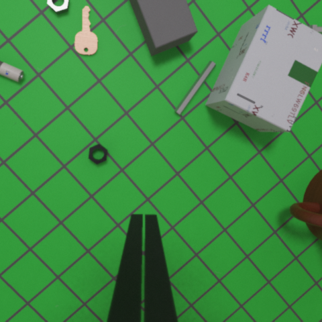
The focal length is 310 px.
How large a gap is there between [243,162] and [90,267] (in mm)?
177

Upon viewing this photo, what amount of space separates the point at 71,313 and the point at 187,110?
22.1 cm

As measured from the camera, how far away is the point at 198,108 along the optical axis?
0.967ft

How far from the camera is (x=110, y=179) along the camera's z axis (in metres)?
0.29

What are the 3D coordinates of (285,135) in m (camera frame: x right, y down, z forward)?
(0.121, -0.024, 0.312)

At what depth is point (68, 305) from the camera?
0.964 ft

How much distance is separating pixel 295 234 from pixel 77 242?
0.711 ft

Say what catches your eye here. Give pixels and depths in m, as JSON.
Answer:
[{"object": "box", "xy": [269, 71], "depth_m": 0.248}, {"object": "nut", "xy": [93, 158], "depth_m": 0.275}]

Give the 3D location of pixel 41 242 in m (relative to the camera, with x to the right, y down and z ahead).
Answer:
(-0.110, 0.075, 0.283)

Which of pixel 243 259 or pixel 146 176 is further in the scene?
pixel 243 259

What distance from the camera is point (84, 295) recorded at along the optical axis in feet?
0.97

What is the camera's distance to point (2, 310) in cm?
28.4

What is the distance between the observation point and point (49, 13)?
265mm

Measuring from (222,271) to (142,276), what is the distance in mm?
81

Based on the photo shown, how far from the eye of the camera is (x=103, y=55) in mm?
276

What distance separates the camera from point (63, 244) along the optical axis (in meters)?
0.29

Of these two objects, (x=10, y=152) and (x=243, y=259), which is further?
(x=243, y=259)
